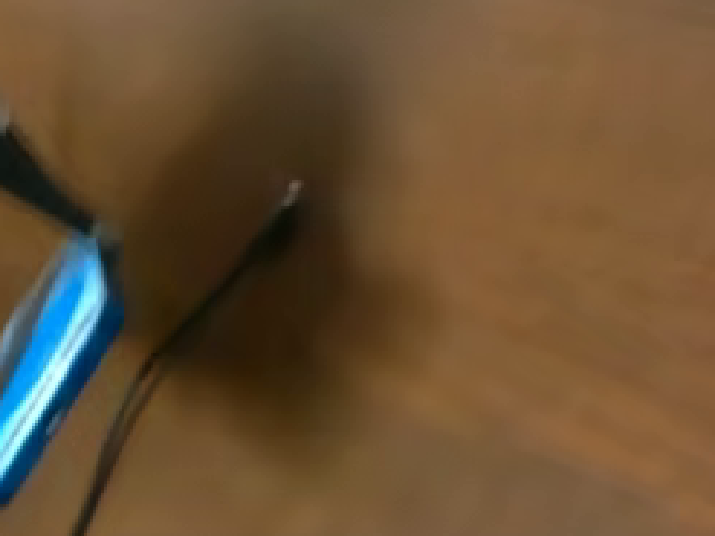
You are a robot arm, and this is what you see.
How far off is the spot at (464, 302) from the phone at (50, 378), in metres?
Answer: approx 0.162 m
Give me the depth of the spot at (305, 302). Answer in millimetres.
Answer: The spot at (305, 302) sits about 407 mm away.
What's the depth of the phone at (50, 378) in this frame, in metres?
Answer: Approximately 0.293 m.
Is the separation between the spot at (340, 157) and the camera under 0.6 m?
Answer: Yes.
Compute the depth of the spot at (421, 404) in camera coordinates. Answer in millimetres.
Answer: Close to 361 mm.
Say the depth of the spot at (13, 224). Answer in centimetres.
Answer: 52.2 cm or so.
